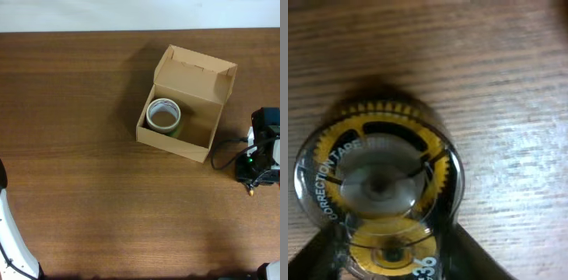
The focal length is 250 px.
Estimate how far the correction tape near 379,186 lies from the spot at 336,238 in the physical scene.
24mm.
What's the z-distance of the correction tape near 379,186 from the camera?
72mm.
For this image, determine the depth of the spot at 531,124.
82mm.
